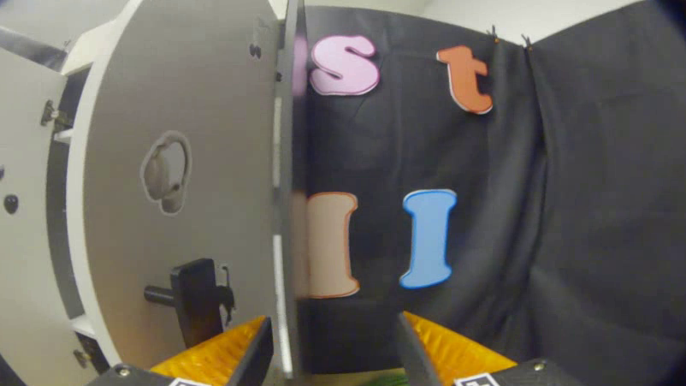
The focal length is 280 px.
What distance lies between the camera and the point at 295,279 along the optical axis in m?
0.337

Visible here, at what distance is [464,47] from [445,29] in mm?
102

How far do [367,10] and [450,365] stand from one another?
1.023 metres

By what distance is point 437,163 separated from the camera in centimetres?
74.2

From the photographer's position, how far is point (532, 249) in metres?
0.752

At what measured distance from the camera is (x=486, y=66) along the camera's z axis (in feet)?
2.526

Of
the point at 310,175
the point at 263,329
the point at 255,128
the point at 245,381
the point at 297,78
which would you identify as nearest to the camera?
the point at 245,381

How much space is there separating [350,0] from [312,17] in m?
1.621

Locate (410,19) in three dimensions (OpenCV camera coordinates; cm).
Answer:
(24.1, -68.8, 75.4)

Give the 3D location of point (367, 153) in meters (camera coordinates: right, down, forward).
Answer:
(0.065, -0.118, 0.715)

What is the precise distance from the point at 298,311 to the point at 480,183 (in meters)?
0.678

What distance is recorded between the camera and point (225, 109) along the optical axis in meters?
0.205

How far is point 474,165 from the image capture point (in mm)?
757

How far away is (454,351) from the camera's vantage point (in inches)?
3.65

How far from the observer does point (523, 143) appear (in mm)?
753

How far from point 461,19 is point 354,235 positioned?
5.829 feet

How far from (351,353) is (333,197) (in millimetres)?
547

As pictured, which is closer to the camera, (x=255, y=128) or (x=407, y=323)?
(x=407, y=323)

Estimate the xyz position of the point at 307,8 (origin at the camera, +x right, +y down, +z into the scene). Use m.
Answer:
(-0.107, -0.700, 0.709)

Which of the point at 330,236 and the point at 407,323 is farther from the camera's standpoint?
the point at 330,236

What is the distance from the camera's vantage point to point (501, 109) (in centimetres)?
76.5

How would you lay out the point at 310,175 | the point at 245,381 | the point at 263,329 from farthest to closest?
the point at 310,175 > the point at 263,329 > the point at 245,381

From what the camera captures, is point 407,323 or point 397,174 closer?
point 407,323
